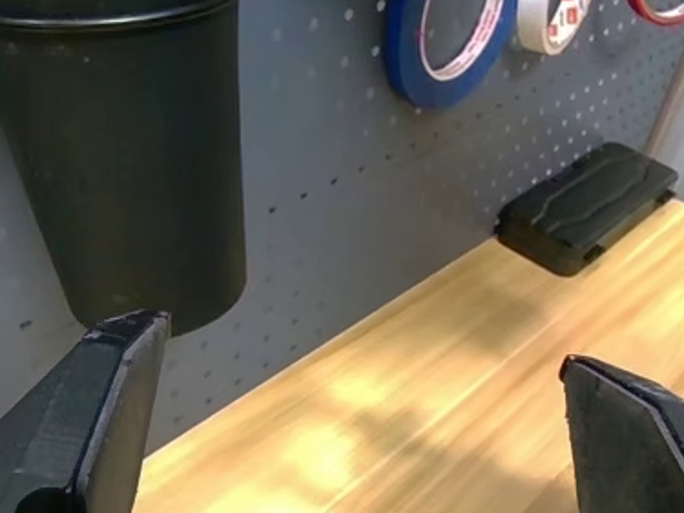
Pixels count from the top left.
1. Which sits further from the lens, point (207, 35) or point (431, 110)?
point (431, 110)
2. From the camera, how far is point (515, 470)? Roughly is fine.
430 mm
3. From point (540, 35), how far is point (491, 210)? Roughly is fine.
148 mm
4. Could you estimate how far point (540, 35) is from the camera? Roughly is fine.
486 mm
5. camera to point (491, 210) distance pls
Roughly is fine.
585 mm
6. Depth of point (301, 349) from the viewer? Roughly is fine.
481 mm
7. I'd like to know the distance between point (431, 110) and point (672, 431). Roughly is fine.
394 mm
